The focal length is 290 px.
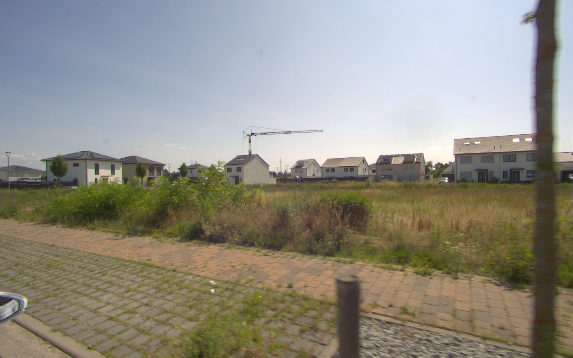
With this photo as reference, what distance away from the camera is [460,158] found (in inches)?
2249

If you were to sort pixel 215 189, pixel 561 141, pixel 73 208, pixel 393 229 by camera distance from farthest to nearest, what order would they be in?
pixel 73 208
pixel 215 189
pixel 393 229
pixel 561 141

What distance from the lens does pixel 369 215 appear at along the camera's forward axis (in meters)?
6.58

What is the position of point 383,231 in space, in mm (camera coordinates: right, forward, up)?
(2138, 6494, -1010)

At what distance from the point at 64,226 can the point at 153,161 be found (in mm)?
76028

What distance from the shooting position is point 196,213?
8.66m

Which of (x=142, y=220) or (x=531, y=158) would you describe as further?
(x=531, y=158)

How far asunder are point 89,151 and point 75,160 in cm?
440

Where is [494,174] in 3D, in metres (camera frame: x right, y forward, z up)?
(38.51, 54.45, 1.85)

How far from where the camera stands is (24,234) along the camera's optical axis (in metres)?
8.60

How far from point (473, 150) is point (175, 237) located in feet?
207

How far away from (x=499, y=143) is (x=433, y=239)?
2538 inches

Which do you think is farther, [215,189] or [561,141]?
[215,189]

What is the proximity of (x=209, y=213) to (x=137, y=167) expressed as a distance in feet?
202

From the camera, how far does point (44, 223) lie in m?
10.3

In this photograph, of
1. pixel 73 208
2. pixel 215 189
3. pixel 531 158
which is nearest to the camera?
pixel 215 189

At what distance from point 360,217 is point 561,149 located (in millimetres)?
5358

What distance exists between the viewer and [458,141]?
203 ft

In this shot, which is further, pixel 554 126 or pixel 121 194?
pixel 121 194

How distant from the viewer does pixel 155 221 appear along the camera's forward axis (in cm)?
821

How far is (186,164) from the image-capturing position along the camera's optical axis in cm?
7761

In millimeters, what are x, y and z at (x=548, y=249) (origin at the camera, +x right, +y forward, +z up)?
(3497, 3911, -834)

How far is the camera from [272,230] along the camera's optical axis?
6333 mm
